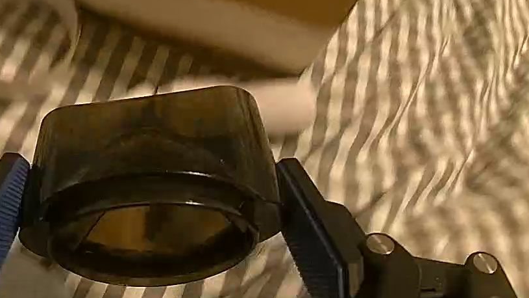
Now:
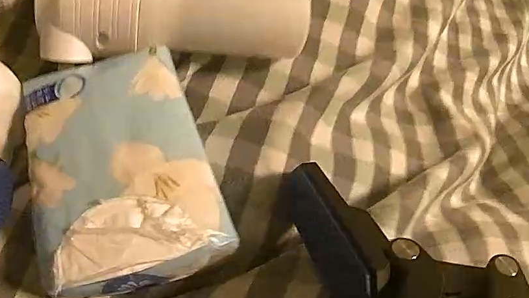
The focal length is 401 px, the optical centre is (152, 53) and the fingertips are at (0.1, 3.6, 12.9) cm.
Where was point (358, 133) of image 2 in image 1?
[361, 166]
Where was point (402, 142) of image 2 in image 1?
[393, 169]
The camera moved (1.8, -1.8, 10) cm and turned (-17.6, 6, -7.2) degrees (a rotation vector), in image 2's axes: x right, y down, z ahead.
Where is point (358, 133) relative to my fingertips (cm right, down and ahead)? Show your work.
Match in image 1: (361, 166)
Lens distortion: too large to triangulate
Estimated depth: about 12.9 cm
Right of the camera: about 7.4 cm
Down from the camera: about 2.9 cm
Offset = (right, down, depth) - fingertips = (7.4, 2.9, 12.9) - (0.1, 3.6, 12.9) = (7.3, -0.7, 0.0) cm
Between the fingers? no
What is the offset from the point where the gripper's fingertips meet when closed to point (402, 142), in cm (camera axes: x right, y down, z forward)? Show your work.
Match in image 1: (393, 169)
Lens distortion: too large to triangulate
Estimated depth: about 13.2 cm
Right of the camera: about 9.8 cm
Down from the camera: about 3.5 cm
Offset = (right, down, depth) - fingertips = (9.8, 3.5, 13.2) - (0.1, 3.6, 12.9) = (9.7, -0.1, 0.3) cm
Between the fingers? no
